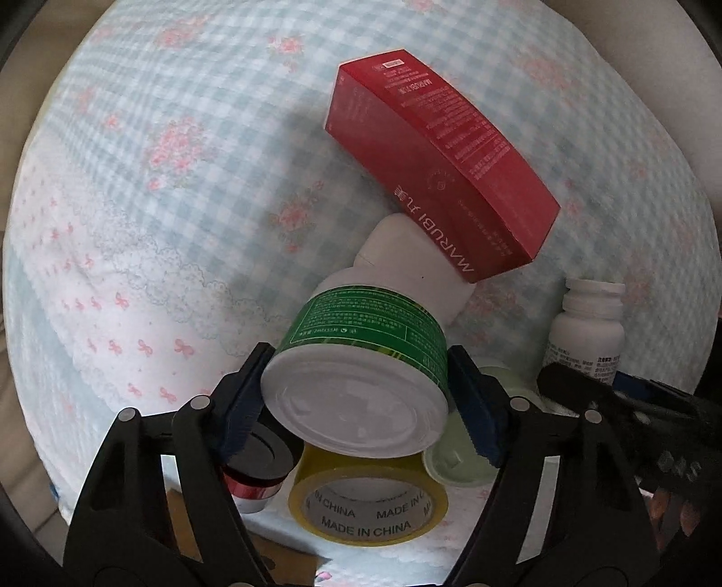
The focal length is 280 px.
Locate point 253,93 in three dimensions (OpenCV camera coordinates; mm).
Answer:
(-60, -109, 120)

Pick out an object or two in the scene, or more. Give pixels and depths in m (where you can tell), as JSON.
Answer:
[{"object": "green-labelled bottle", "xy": [361, 361], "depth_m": 0.077}, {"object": "checked cloth", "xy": [180, 190], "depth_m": 0.129}, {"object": "red box", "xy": [432, 158]}]

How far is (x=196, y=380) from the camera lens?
5.89 inches

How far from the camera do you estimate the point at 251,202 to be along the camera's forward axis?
5.11 inches

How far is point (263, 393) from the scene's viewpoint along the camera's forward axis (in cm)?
9.1

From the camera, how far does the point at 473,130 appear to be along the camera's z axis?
85 mm

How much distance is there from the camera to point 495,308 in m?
0.138

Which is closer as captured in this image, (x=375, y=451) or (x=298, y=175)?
(x=375, y=451)

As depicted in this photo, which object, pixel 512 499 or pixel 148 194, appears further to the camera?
pixel 148 194

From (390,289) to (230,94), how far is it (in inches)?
5.63

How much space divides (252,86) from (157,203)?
89mm

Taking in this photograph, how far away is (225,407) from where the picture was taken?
0.235 feet

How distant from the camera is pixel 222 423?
67mm

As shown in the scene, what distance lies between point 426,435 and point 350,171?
4.69 inches

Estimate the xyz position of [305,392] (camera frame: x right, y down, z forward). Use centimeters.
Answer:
(-1.8, 3.5, 8.6)

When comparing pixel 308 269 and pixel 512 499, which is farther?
pixel 308 269

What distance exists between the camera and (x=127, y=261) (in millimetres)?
135

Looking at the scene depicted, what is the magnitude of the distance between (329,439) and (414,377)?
48mm
